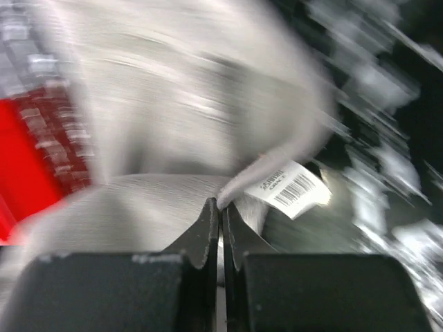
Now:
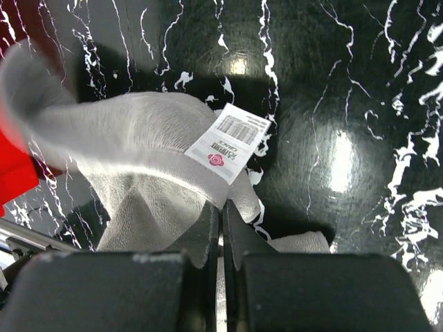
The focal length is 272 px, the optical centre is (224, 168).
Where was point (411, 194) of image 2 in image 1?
[392, 233]
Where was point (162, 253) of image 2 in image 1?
on the gripper
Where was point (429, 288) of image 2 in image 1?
out of view
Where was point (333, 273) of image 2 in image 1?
on the gripper
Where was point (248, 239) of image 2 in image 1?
on the gripper
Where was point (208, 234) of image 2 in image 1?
on the gripper
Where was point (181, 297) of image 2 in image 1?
on the gripper
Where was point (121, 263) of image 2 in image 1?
on the gripper
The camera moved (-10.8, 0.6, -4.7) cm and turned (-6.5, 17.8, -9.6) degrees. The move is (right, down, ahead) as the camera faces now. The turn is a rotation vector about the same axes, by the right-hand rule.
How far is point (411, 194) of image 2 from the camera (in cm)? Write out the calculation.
Same point in image 1: (392, 233)
Lens distortion: small
Corrected for the turn = (392, 233) rotated by (6.5, -17.8, 9.6) degrees = (281, 212)
Disparity in x = 281 − 411 = -130 px
Pixels from centre = 281 − 224 = 57 px
Depth = (focal length × move right − pixels from centre × move ahead) ÷ disparity = (272 × (-10.8) − 57 × (-4.7)) ÷ (-130) = (-2937.6 − (-267.9)) ÷ (-130) = -2669.7 ÷ (-130) = 20.5 cm
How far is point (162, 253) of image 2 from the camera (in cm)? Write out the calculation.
Same point in image 1: it moves with the camera, so can't triangulate
Estimated depth ≈ 3.5 cm
